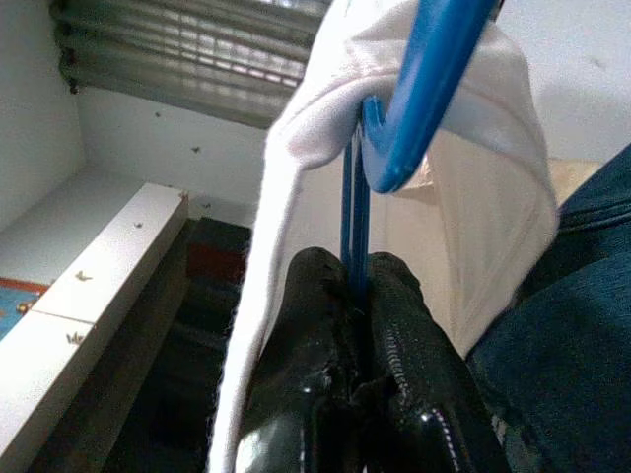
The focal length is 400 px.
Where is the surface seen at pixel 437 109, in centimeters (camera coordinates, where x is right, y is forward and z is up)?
(1.6, 5.2, 1.7)

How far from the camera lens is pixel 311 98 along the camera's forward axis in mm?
77

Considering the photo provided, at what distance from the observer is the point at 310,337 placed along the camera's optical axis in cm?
6.2

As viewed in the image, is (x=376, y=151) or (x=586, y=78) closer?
(x=376, y=151)

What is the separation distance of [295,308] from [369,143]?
0.101 feet

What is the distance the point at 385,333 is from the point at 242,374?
24 millimetres

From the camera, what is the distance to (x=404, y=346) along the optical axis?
0.062 m

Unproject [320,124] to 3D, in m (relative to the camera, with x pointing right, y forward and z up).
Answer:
(0.001, 0.075, 0.021)

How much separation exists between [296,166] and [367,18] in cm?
4.6

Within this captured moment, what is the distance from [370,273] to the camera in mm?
82

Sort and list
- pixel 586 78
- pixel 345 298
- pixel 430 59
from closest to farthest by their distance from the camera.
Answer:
pixel 430 59, pixel 345 298, pixel 586 78

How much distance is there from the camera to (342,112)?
7.5cm

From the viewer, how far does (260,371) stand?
0.203 feet

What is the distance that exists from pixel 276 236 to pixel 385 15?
2.28 inches

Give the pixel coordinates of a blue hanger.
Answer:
(423, 89)

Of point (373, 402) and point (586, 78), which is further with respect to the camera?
point (586, 78)

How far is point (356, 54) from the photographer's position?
0.265 feet

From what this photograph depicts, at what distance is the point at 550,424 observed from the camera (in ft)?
0.472
